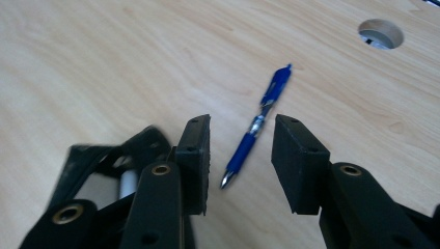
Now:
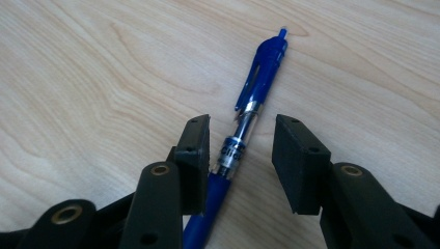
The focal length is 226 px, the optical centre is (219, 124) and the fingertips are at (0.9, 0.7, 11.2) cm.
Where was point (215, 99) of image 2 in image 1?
[248, 97]
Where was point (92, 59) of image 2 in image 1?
[173, 67]
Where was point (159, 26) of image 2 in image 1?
[215, 53]
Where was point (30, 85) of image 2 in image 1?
[133, 78]
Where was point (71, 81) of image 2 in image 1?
[160, 78]
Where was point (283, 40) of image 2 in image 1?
[289, 70]
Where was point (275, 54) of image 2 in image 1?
[284, 77]
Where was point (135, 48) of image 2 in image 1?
[200, 64]
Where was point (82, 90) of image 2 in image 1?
[167, 84]
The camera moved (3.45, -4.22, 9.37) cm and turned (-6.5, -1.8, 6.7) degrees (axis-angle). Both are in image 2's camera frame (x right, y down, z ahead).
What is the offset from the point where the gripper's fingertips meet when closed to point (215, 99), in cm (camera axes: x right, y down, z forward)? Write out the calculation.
Match in image 1: (248, 97)
Lens distortion: small
Without the rotation = (248, 97) rotated by (6.5, 1.8, -6.7) degrees = (251, 67)
Parallax in x = 251 - 215 = 36 px
Pixels from centre = 251 - 219 = 32 px
Depth = (focal length * move right - pixels from centre * move ahead) / parallax = (226 * 3.45 - 32 * 9.37) / 36 = (779.7 - 299.84) / 36 = 479.86 / 36 = 13.3 cm
Right of the camera = (x - centre x) * depth / focal length = (215 - 219) * 13.3 / 226 = -0.2 cm
Down from the camera = (y - centre y) * depth / focal length = (99 - 124) * 13.3 / 226 = -1.5 cm
Offset = (right, down, depth) - fingertips = (-0.2, -1.5, 13.3) - (0.9, 0.7, 11.2) = (-1.1, -2.2, 2.1) cm
Between the fingers? no
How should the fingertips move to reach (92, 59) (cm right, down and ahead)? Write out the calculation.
Match in image 1: (173, 67)
Lens distortion: small
Without the rotation = (173, 67) rotated by (6.5, 1.8, -6.7) degrees = (171, 45)
Parallax in x = 171 - 92 = 79 px
Pixels from centre = 171 - 219 = -48 px
Depth = (focal length * move right - pixels from centre * move ahead) / parallax = (226 * 3.45 - (-48) * 9.37) / 79 = (779.7 - (-449.76)) / 79 = 1229.46 / 79 = 15.6 cm
Right of the camera = (x - centre x) * depth / focal length = (92 - 219) * 15.6 / 226 = -8.8 cm
Down from the camera = (y - centre y) * depth / focal length = (59 - 124) * 15.6 / 226 = -4.5 cm
Offset = (right, down, depth) - fingertips = (-8.8, -4.5, 15.6) - (0.9, 0.7, 11.2) = (-9.7, -5.2, 4.4) cm
Between the fingers? no
